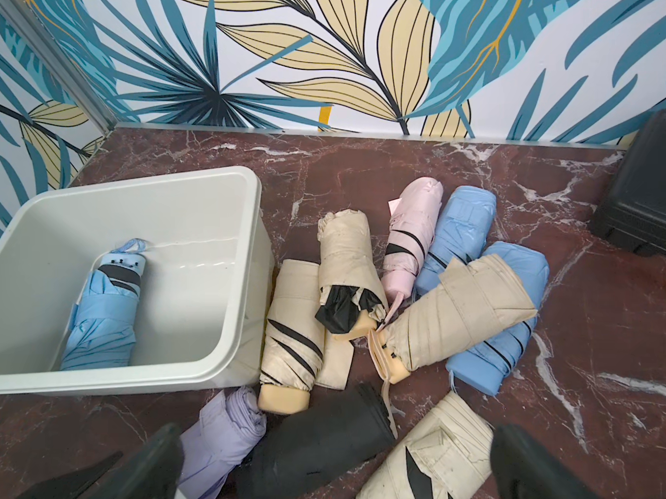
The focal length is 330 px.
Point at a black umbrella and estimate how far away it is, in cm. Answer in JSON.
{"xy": [314, 451], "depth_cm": 30.9}
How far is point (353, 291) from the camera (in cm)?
37.0
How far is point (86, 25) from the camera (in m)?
0.59
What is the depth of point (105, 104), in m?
0.73
